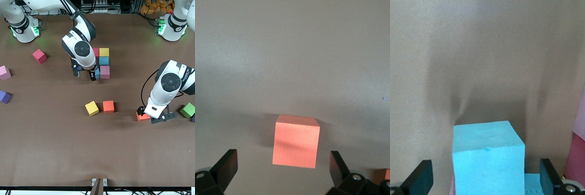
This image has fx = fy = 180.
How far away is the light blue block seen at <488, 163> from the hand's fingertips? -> approx. 18 mm
